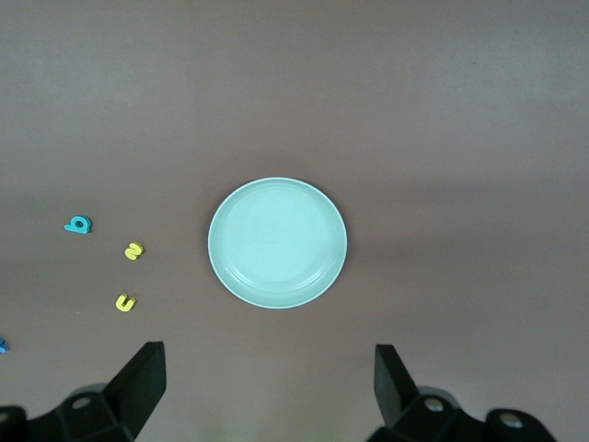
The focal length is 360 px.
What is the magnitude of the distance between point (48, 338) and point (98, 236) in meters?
0.200

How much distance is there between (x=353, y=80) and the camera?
1.556 ft

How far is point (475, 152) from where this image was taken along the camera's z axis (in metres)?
0.506

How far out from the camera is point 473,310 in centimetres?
57.4

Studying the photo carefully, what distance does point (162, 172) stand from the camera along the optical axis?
49.9cm

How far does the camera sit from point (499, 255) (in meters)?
0.550

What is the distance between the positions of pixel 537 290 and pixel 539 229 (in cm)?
10.3

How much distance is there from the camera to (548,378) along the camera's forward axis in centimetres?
61.3

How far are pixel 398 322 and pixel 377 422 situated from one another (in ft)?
0.662

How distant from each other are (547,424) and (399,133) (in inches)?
23.53

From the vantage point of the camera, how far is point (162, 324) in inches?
22.22

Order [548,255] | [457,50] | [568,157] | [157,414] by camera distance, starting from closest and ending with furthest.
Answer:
[457,50] < [568,157] < [548,255] < [157,414]

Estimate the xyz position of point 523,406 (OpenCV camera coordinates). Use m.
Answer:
(0.403, 0.328, 0.628)

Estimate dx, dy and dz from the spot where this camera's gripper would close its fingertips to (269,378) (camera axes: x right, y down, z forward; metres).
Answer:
(-0.036, 0.203, 0.435)

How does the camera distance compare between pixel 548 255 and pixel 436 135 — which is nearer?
pixel 436 135

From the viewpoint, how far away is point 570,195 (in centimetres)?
52.8

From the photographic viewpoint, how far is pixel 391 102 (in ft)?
1.587

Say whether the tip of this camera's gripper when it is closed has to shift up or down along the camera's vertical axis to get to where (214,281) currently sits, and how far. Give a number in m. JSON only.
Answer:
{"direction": "down", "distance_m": 0.031}

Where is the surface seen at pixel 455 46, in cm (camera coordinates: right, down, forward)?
(21.0, -23.3, 46.7)

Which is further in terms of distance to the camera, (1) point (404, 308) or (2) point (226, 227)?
(1) point (404, 308)

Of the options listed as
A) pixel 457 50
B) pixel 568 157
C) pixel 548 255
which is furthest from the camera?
pixel 548 255

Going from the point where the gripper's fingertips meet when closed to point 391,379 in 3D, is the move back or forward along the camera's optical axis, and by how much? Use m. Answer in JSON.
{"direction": "back", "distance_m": 0.043}

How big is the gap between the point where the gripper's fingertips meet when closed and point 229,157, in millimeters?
374

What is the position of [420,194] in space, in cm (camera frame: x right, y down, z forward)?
(18.0, -4.1, 52.0)

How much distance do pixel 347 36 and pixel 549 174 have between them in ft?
1.166

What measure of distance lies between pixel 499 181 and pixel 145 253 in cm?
53.3

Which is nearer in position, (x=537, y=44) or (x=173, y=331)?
(x=537, y=44)
